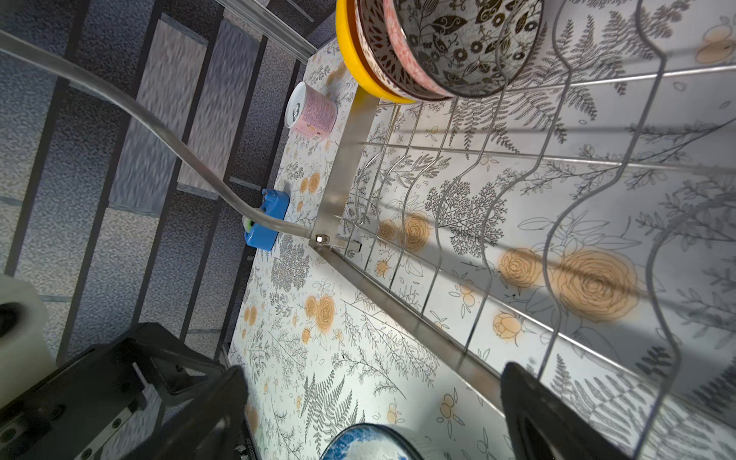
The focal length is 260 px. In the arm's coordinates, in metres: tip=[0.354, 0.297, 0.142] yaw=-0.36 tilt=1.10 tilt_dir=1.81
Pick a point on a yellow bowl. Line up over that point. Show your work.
Yellow bowl: pixel (352, 64)
Spot straight below the gripper: (512, 362)
Offset right in the image ≈ -0.044 m
Offset up in the image ≈ 0.207 m
Image right, in the arm's axes = (cos(yaw), sin(yaw)) = (cos(-0.36), sin(-0.36)) = (0.936, -0.352)
Image up, in the arm's axes = (-sin(yaw), cos(yaw)) = (0.352, 0.936)
Move = offset right × image right + offset up × image up = -0.044 × (0.936, -0.352) + 0.207 × (0.352, 0.936) = (0.032, 0.209) m
Target = tip + move = (0.354, 0.297) + (0.032, 0.209) = (0.386, 0.506) m
Length of the move = √(0.032² + 0.209²) = 0.211 m
Lined up already (within 0.02 m)? 0.211 ≥ 0.02, so no
